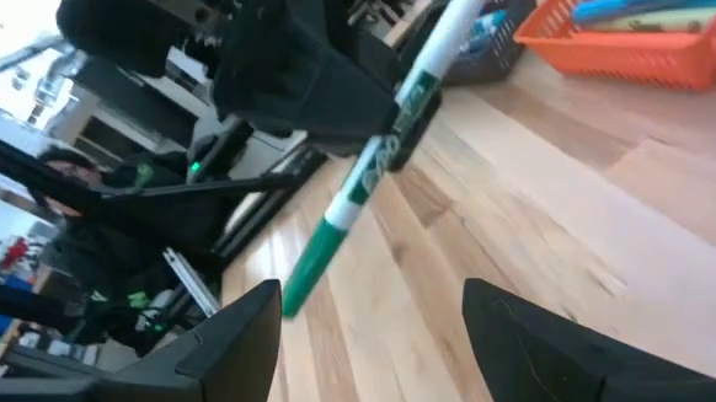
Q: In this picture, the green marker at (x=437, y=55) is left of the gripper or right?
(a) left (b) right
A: (b)
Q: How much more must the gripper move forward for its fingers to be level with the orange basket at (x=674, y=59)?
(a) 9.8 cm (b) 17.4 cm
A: (b)
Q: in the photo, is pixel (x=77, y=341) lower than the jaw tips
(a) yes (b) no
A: (a)
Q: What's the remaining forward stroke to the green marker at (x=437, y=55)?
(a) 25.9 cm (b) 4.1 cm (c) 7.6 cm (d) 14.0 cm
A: (b)
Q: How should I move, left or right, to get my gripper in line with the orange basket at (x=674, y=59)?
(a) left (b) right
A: (b)
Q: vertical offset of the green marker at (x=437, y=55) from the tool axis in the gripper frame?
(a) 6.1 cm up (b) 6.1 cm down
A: (a)
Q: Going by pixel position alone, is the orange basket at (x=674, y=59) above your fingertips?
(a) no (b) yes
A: (b)
